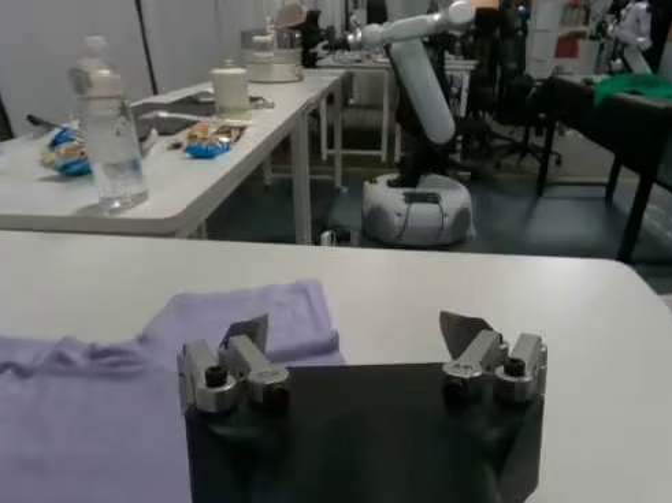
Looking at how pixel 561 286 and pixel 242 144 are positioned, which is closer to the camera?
pixel 561 286

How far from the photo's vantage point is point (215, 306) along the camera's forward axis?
0.449m

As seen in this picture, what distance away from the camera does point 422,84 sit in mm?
1843

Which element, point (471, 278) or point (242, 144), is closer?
point (471, 278)

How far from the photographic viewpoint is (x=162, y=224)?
2.137 feet

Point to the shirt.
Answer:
(60, 409)

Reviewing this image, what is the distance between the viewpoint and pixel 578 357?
363mm

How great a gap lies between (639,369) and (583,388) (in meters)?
0.059

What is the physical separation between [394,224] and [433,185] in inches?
14.46

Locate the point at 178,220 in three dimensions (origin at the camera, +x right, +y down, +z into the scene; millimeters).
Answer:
(-227, -44, 665)

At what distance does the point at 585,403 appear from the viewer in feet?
1.038

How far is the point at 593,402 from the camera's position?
0.317m

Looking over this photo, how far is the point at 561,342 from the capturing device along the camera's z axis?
38.1 centimetres

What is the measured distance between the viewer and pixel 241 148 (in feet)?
3.278

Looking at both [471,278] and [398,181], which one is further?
[398,181]

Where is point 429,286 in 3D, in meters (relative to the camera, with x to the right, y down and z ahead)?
(0.101, 0.038, 0.481)

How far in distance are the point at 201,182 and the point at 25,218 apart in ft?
0.830

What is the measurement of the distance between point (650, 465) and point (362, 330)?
0.238m
